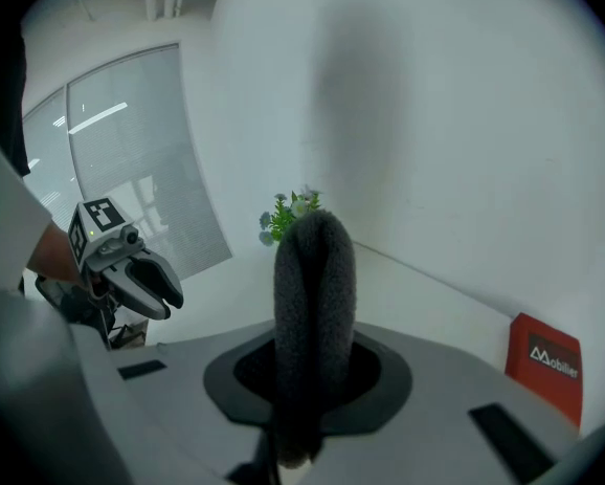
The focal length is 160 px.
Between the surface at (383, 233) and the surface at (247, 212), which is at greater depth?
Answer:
the surface at (247, 212)
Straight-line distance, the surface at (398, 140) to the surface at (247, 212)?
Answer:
approximately 43.0 in
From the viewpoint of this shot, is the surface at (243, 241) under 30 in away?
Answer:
no
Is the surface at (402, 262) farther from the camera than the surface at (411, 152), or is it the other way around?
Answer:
the surface at (402, 262)
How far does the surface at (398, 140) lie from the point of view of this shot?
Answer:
approximately 9.4 in
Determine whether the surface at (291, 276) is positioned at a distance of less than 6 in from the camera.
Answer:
yes
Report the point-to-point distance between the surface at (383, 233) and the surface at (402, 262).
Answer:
approximately 3.4 in
